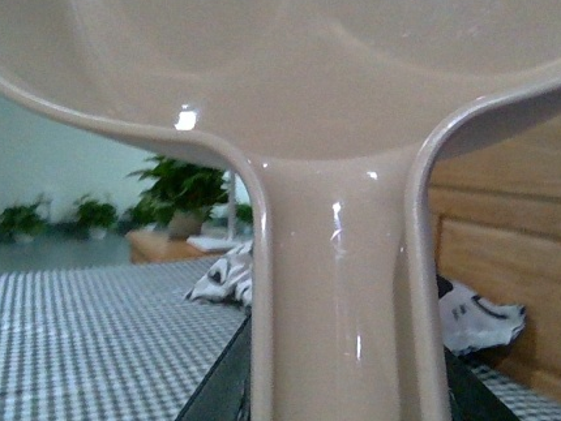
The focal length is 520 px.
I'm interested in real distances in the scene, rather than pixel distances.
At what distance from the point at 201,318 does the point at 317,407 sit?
105.5 centimetres

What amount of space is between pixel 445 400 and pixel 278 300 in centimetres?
2.9

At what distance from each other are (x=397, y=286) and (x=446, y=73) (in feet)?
0.303

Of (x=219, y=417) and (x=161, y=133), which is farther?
(x=161, y=133)

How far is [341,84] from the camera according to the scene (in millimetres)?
158

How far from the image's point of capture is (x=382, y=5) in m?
0.164

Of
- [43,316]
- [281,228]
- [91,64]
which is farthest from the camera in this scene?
[43,316]

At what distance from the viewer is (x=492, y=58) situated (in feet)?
0.501

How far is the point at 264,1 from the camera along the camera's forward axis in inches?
6.83

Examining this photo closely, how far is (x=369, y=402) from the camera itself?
0.254 ft

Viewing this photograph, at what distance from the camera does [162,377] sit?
0.828 meters

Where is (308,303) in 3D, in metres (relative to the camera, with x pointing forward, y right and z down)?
(0.085, 0.005, 0.015)

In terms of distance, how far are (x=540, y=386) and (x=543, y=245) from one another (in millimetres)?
220

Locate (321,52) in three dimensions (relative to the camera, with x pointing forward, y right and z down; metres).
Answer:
(0.164, 0.013, -0.050)

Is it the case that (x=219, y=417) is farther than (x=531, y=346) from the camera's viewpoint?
No

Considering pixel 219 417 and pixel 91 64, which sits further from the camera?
pixel 91 64

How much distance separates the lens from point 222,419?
0.071 meters

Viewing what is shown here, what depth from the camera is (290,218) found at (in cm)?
9.4

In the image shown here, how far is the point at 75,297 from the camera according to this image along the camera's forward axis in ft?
3.871

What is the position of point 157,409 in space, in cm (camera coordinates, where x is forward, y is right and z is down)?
(73.0, -17.4, 28.2)

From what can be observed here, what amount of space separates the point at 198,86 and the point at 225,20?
25 mm

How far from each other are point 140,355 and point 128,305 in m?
0.261

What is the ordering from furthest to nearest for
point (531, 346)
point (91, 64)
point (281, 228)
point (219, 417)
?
point (531, 346) > point (91, 64) > point (281, 228) > point (219, 417)
